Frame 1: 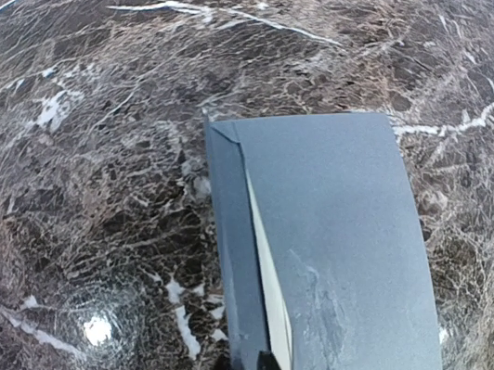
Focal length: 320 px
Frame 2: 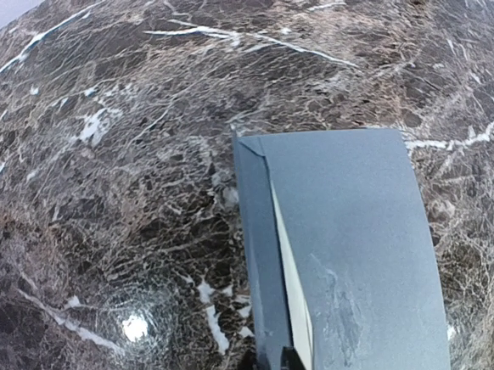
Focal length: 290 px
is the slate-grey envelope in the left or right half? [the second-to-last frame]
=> Right.
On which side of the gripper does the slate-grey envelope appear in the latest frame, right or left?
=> Right.
